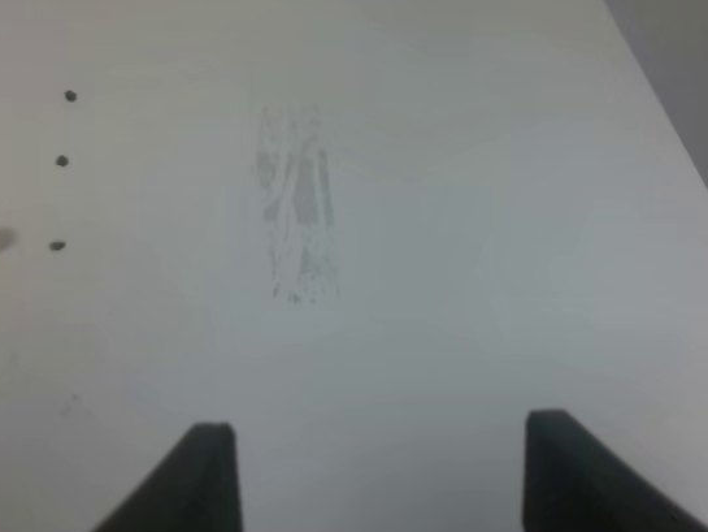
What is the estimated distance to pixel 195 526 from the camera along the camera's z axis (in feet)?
0.310

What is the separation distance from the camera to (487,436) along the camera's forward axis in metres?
0.390

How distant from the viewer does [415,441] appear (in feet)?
1.264

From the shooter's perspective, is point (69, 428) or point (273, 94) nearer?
point (69, 428)

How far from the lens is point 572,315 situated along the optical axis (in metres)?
0.441

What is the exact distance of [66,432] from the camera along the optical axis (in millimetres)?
378

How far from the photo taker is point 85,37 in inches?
22.56

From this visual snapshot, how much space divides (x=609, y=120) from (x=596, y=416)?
23.8cm

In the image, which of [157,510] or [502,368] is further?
[502,368]

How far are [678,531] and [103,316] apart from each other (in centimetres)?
37.7

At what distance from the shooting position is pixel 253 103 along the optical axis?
54.0 cm

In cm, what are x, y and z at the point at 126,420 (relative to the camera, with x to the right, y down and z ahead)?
(-10.9, 7.4, 38.4)

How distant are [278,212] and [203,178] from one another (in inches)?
2.17

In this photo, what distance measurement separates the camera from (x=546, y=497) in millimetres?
107

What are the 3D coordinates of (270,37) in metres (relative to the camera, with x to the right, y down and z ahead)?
(-0.062, -0.170, 0.587)

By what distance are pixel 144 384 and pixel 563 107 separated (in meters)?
0.343

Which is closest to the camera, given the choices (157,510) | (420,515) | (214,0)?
(157,510)

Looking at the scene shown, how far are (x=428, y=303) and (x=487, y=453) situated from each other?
3.58 inches

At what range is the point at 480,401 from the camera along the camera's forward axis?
402 millimetres

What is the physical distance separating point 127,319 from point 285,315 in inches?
3.27

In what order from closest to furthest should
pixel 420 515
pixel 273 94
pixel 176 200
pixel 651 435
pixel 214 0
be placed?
pixel 420 515
pixel 651 435
pixel 176 200
pixel 273 94
pixel 214 0

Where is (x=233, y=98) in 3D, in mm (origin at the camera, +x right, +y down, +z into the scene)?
(-83, -115, 541)
